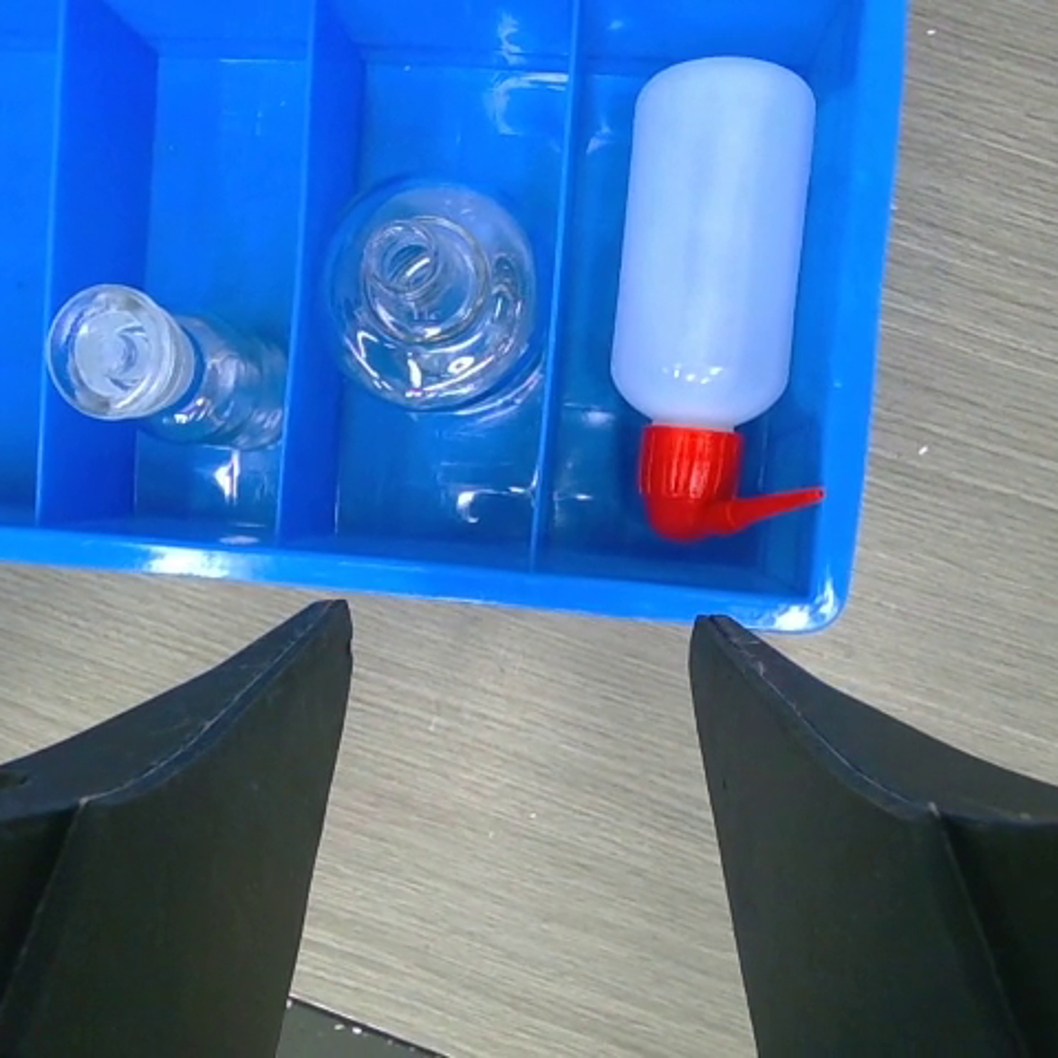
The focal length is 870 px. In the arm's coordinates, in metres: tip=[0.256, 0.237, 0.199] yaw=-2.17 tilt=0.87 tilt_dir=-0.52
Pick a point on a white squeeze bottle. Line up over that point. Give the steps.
White squeeze bottle: pixel (721, 133)
Where the gripper would land: (553, 587)
Gap right in the image ≈ 0.049 m
Gap up in the image ≈ 0.139 m
Image right, in the arm's axes = (cos(yaw), sin(yaw)) = (cos(-2.17), sin(-2.17)) = (-0.564, -0.826)
Image up, in the arm's axes = (-sin(yaw), cos(yaw)) = (0.826, -0.564)
Move = gap right × image right + gap up × image up = 0.049 × (-0.564, -0.826) + 0.139 × (0.826, -0.564) = (0.087, -0.119) m
Goal = tip + move = (0.256, 0.237) + (0.087, -0.119) = (0.343, 0.118) m
Length of the move = √(0.087² + (-0.119)²) = 0.147 m
Lined up before the move (within 0.02 m)? 0.147 ≥ 0.02, so no
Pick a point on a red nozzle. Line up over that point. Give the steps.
Red nozzle: pixel (688, 463)
Where the gripper would land: (553, 587)
Gap right in the image ≈ 0.041 m
Gap up in the image ≈ 0.038 m
Image right, in the arm's axes = (cos(yaw), sin(yaw)) = (cos(-2.17), sin(-2.17)) = (-0.564, -0.826)
Image up, in the arm's axes = (-sin(yaw), cos(yaw)) = (0.826, -0.564)
Move = gap right × image right + gap up × image up = 0.041 × (-0.564, -0.826) + 0.038 × (0.826, -0.564) = (0.008, -0.055) m
Goal = tip + move = (0.256, 0.237) + (0.008, -0.055) = (0.264, 0.182) m
Length of the move = √(0.008² + (-0.055)²) = 0.056 m
Lined up before the move (within 0.02 m)? 0.056 ≥ 0.02, so no
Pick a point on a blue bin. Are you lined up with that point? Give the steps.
Blue bin: pixel (27, 153)
Where the gripper would land: (553, 587)
Gap right in the image ≈ -0.213 m
Gap up in the image ≈ 0.162 m
Image right, in the arm's axes = (cos(yaw), sin(yaw)) = (cos(-2.17), sin(-2.17)) = (-0.564, -0.826)
Image up, in the arm's axes = (-sin(yaw), cos(yaw)) = (0.826, -0.564)
Move = gap right × image right + gap up × image up = -0.213 × (-0.564, -0.826) + 0.162 × (0.826, -0.564) = (0.254, 0.085) m
Goal = tip + move = (0.256, 0.237) + (0.254, 0.085) = (0.510, 0.322) m
Length of the move = √(0.254² + 0.085²) = 0.268 m
Lined up (within 0.02 m)? 0.268 ≥ 0.02, so no
